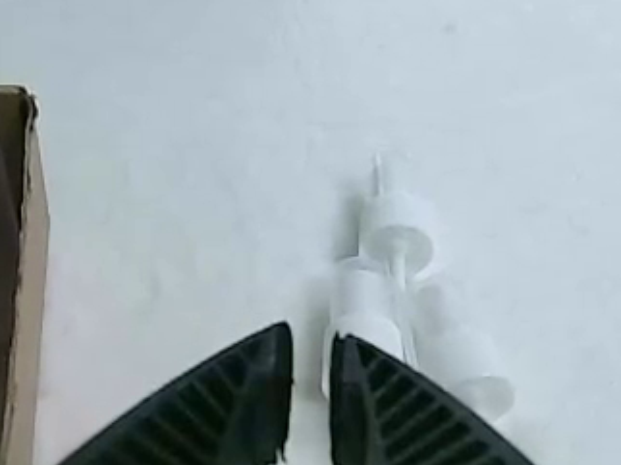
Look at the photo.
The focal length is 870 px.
For my depth test, please say which of the point at (x=429, y=408) and the point at (x=199, y=126) is the farther object.
the point at (x=199, y=126)

Distance of the point at (x=284, y=24) from the lens?
15.3 inches

Quick one: depth of the point at (x=427, y=218)?
11.3 inches

Need to know the nearer one: the point at (x=18, y=410) or the point at (x=411, y=446).
the point at (x=411, y=446)

Please compute the straight-line distance between the point at (x=427, y=218) and the point at (x=18, y=410).
5.7 inches

How much distance separates the camera from the point at (x=390, y=427)?
4.5 inches

